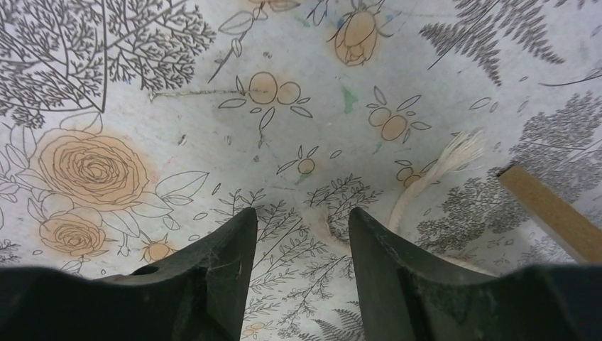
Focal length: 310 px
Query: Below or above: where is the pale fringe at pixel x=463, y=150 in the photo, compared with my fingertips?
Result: above
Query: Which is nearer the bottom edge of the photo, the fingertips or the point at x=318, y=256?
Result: the point at x=318, y=256
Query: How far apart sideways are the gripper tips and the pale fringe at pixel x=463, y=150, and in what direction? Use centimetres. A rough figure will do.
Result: 8 centimeters right
